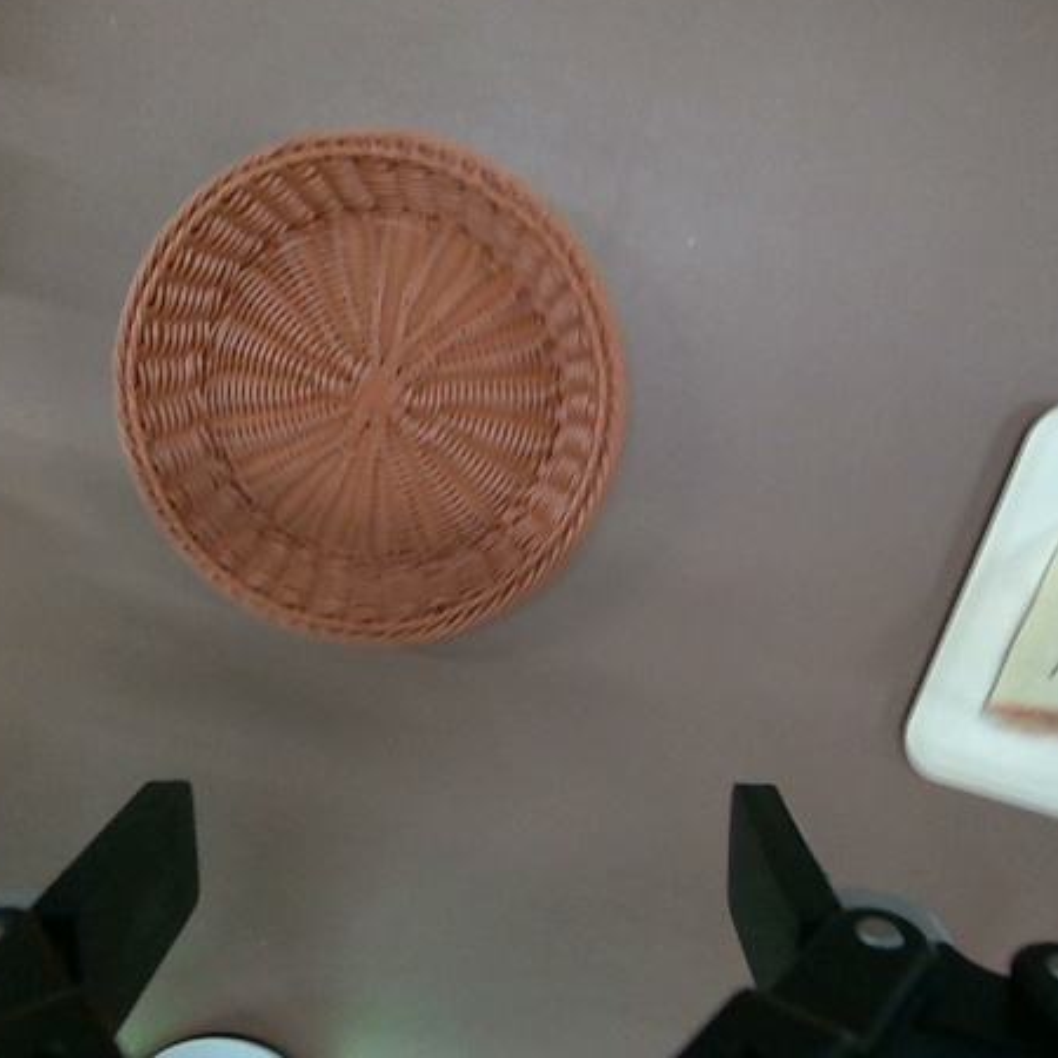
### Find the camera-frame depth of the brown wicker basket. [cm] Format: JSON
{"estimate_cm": 55.8}

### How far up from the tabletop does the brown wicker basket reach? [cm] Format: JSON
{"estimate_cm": 5.7}

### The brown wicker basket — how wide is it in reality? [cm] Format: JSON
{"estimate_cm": 28.7}

